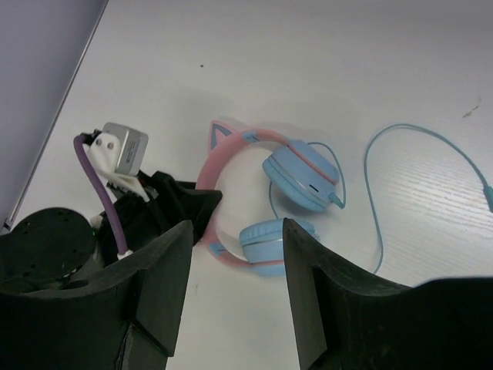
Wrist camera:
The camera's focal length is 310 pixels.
[request] Would a coin placed midway between the round ear cup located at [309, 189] and the pointed triangular cat ear be on the right of the pointed triangular cat ear in the photo?
[reply] yes
[request] If a torch held at the camera lights two identical objects, which ends up lit more weakly, the pointed triangular cat ear or the round ear cup?
[reply] the pointed triangular cat ear
[request] Which direction, left or right, must x grow across the image so that the pointed triangular cat ear gets a smaller x than the round ear cup?
[reply] right
[request] Would it be a mistake to say the pointed triangular cat ear is farther from the camera than the round ear cup?
[reply] no
